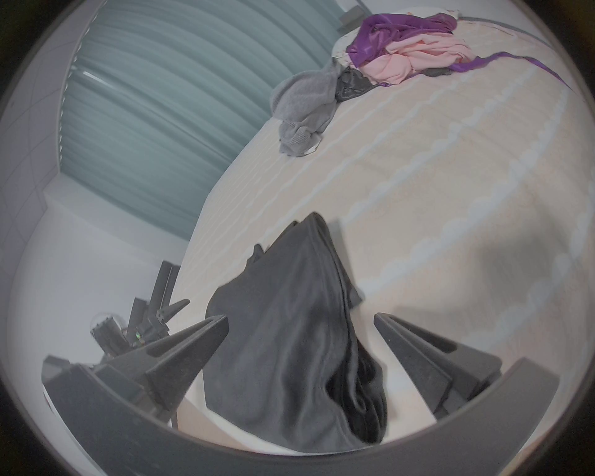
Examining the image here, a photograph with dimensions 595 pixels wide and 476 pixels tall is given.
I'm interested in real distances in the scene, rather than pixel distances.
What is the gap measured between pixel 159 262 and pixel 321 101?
273.0 centimetres

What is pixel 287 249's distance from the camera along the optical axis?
0.603 feet

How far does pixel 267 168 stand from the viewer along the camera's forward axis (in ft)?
1.391

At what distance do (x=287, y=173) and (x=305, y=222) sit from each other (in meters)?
0.193

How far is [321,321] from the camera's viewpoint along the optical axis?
0.125m

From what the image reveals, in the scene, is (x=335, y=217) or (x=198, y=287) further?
(x=198, y=287)

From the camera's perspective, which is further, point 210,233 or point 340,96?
point 210,233

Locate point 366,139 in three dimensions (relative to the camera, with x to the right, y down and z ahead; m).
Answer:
(0.099, -0.140, 0.196)

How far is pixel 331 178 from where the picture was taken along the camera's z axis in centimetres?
21.4

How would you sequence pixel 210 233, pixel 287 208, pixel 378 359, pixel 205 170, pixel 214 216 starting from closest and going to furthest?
pixel 378 359 < pixel 287 208 < pixel 210 233 < pixel 214 216 < pixel 205 170

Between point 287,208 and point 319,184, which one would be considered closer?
point 319,184

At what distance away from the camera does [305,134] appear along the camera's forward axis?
0.855ft

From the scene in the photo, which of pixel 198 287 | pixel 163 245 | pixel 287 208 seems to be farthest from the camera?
pixel 163 245

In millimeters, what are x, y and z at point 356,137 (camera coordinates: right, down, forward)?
(91, -154, 214)

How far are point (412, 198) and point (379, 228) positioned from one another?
0.042m

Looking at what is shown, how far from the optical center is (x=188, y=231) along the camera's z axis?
7.095 feet

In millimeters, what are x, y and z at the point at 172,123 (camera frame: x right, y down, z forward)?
(-1147, -1057, 1044)

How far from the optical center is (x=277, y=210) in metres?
0.280

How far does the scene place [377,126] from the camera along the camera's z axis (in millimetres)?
190

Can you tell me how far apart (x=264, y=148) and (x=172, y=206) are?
1895mm

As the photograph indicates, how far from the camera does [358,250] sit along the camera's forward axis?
0.476ft

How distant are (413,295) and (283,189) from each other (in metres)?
0.266

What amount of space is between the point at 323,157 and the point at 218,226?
44.2cm
